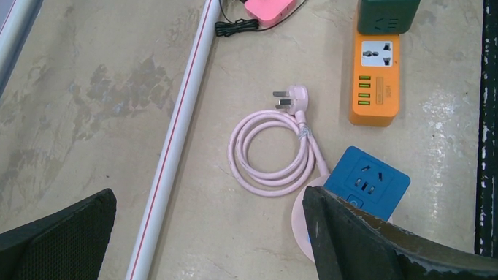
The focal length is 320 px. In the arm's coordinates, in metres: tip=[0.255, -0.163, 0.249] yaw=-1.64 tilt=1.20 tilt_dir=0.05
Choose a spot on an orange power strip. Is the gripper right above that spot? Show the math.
Orange power strip: pixel (375, 94)
Going straight down, the gripper lands at: (280, 228)
Error right in the picture ≈ 0.118 m
Error up in the picture ≈ 0.139 m
Picture right, in the arm's axes = (cos(yaw), sin(yaw)) = (cos(-1.64), sin(-1.64)) = (-0.069, -0.998)
Picture up, in the arm's axes = (-sin(yaw), cos(yaw)) = (0.998, -0.069)
Move = error right × picture right + error up × picture up = 0.118 × (-0.069, -0.998) + 0.139 × (0.998, -0.069) = (0.131, -0.127) m
Goal = tip + move = (0.255, -0.163) + (0.131, -0.127) = (0.386, -0.290) m
Length of the move = √(0.131² + (-0.127)²) = 0.182 m
Lined up (within 0.02 m)? 0.182 ≥ 0.02, so no
